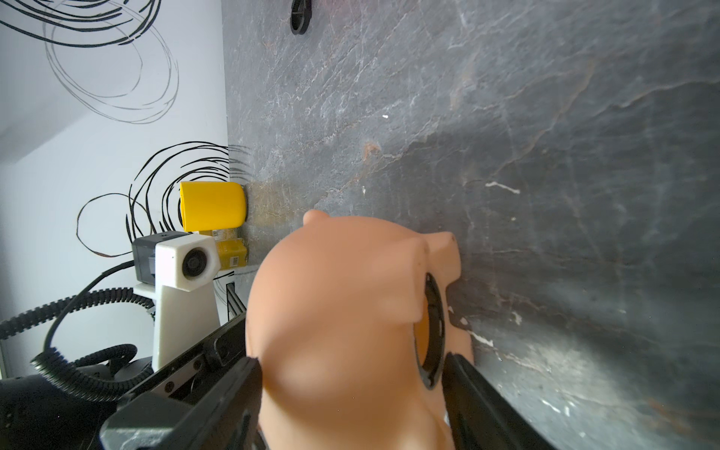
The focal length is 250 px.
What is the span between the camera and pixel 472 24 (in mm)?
125

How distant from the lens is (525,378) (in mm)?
117

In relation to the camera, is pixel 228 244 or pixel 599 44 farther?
pixel 228 244

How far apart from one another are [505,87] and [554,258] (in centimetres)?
7.4

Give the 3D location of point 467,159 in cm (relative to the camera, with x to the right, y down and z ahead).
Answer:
(6.0, -3.1, 13.2)

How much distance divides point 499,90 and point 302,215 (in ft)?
0.713

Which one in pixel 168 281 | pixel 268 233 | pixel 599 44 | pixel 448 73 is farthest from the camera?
pixel 268 233

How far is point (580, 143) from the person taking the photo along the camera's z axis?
0.316 feet

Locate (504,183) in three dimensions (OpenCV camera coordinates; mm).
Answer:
(72, -18, 119)

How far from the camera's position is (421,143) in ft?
0.504

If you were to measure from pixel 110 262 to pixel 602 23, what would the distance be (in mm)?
742

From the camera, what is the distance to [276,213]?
1.151 feet

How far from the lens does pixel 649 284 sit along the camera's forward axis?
0.085 m

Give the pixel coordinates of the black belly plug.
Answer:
(432, 331)

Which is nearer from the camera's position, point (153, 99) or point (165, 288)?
point (165, 288)

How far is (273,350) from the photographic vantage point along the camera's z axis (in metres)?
0.091

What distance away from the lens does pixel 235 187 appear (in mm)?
458

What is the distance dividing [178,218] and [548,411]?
680 millimetres
